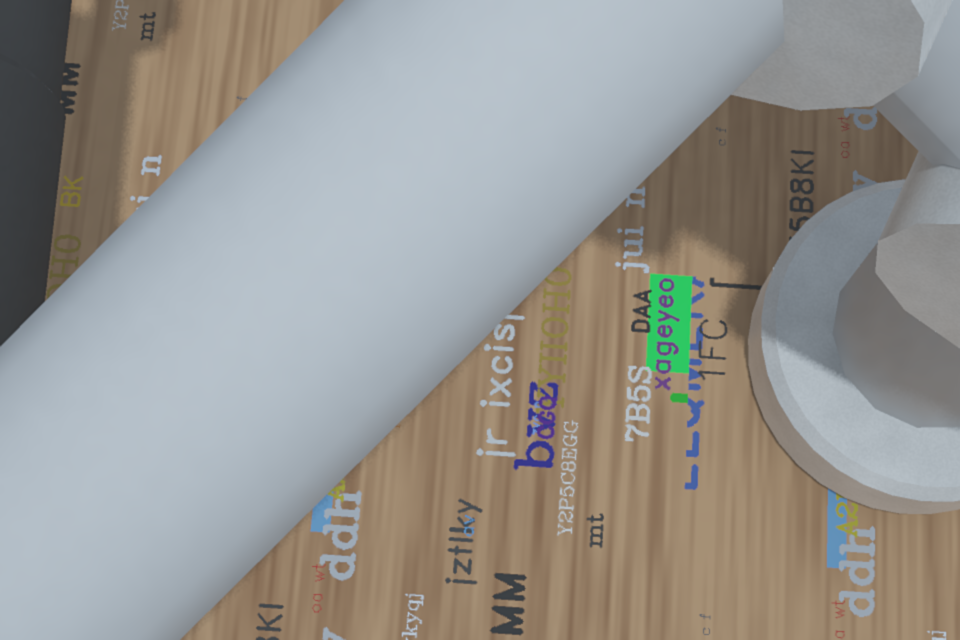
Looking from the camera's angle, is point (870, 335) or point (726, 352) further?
point (726, 352)

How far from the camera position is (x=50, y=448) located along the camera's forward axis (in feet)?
0.921

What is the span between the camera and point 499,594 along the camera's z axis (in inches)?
21.17

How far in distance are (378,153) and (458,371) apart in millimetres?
285

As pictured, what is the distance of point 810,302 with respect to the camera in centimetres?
52.8

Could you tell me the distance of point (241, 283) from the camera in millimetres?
278

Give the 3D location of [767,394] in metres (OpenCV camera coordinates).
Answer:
(0.095, 0.025, 0.535)

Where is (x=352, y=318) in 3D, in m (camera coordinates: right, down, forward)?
(-0.022, 0.000, 0.280)

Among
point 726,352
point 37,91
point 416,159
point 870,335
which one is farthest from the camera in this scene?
point 726,352

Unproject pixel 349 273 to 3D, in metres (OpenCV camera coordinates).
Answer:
(-0.022, -0.008, 0.278)

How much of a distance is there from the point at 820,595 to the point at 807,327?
9.0cm

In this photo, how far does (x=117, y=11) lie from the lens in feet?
1.949

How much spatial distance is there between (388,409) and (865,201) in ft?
0.942

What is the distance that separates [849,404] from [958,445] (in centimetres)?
3.7

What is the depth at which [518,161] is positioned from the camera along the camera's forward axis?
0.914 feet

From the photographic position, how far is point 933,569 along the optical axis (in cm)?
54.0

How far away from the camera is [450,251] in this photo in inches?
11.06

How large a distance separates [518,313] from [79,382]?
0.967 feet

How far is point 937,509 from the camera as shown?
531mm

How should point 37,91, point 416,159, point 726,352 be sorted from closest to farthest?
point 416,159
point 37,91
point 726,352

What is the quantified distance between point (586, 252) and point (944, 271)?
21.9 cm

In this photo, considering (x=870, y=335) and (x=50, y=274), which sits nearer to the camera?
(x=870, y=335)
